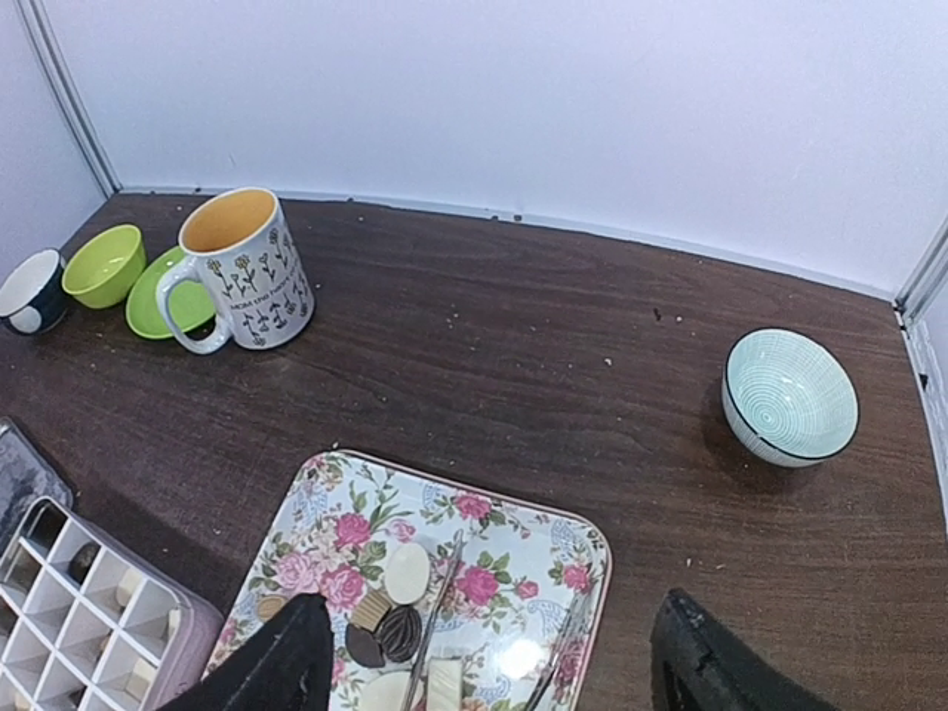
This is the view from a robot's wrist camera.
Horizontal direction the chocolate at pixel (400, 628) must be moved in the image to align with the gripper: right.
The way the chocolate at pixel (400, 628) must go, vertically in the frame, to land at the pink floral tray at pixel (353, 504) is up.
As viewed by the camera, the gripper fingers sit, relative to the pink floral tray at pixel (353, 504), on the right.
